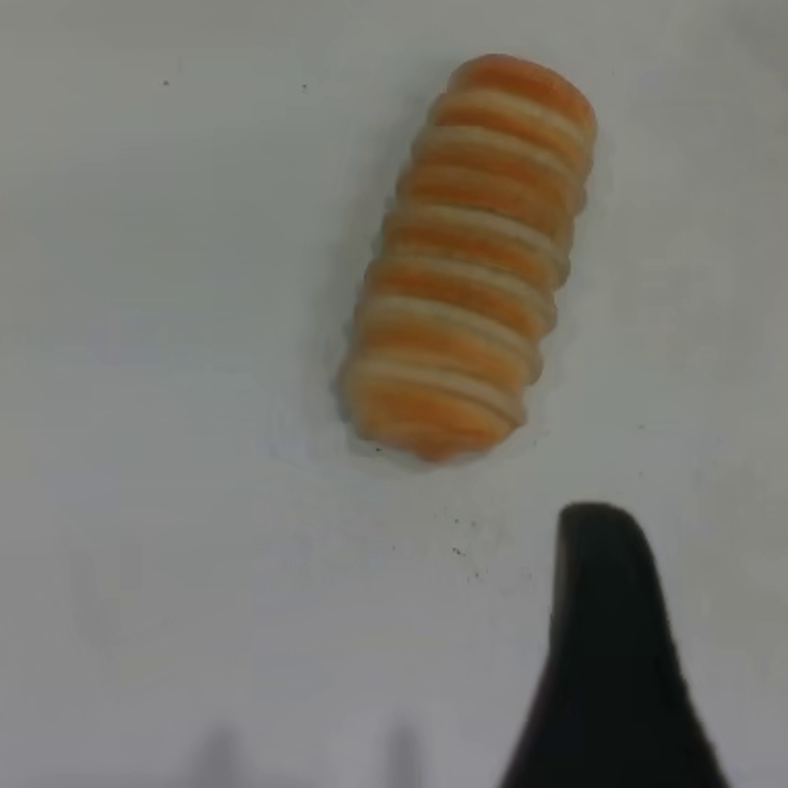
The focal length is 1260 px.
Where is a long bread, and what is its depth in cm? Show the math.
Location: (472, 253)
Edge pixels: (411, 454), (533, 65)
Size in the image = √((533 - 411)² + (454 - 65)²) = 408 px
True size ≈ 14.4 cm
Distance from the camera = focal length · true size / size in the image = 1260 · 14.4 / 408 = 44.5 cm
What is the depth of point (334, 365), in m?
0.430
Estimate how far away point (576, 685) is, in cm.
9.4
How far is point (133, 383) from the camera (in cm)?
41.9
